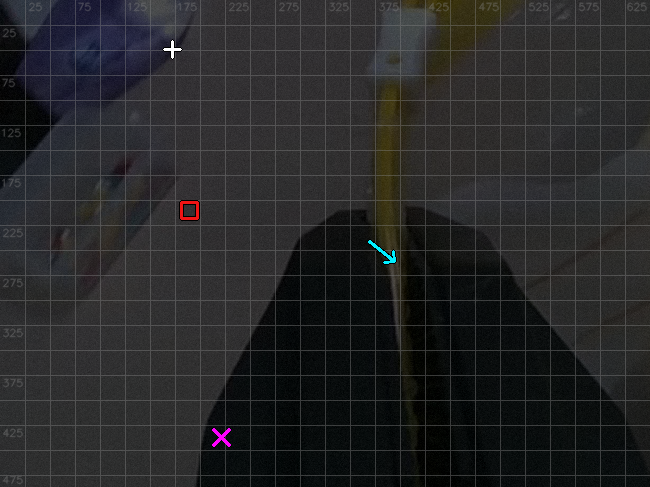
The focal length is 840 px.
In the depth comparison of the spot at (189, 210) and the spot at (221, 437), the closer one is the spot at (221, 437).
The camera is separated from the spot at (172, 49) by five hundred seventy-three millimetres.
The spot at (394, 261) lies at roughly eighty-six millimetres from the camera.
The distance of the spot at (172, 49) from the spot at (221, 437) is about five hundred thirty-seven millimetres.
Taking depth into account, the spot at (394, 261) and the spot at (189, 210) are three hundred thirty-one millimetres apart.
